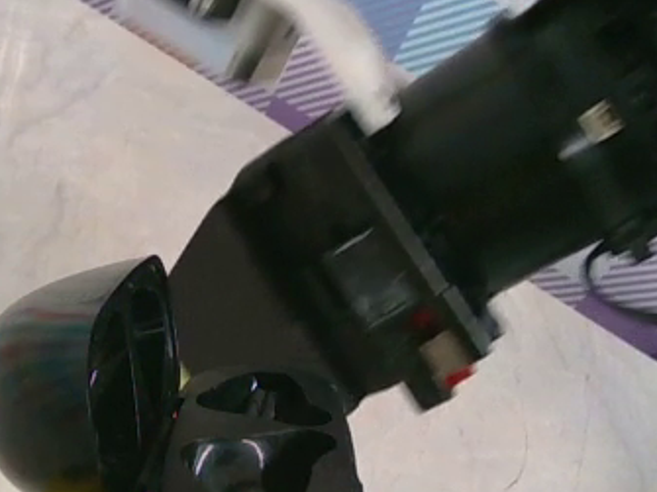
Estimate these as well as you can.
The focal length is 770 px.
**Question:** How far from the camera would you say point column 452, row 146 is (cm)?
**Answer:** It's about 17.4 cm away.

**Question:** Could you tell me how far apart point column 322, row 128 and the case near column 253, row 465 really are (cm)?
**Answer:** Roughly 9.2 cm in a straight line.

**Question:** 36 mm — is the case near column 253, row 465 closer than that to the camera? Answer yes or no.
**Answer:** No

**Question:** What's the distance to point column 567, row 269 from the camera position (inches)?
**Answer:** About 28.9 in from the camera.

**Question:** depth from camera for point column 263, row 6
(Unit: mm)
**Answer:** Roughly 178 mm from the viewpoint.

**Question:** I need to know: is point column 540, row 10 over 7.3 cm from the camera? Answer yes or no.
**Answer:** Yes

